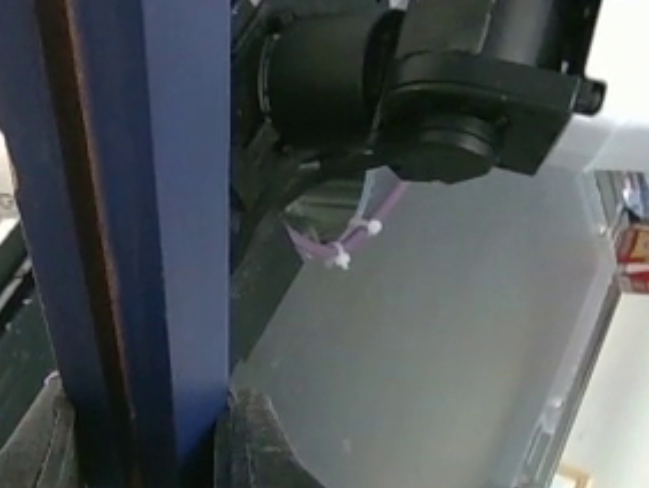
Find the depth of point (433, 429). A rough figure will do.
approximately 0.63 m

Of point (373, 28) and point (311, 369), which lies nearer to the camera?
point (373, 28)

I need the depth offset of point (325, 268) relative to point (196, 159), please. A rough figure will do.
approximately 0.41 m

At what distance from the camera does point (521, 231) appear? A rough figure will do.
approximately 0.72 m

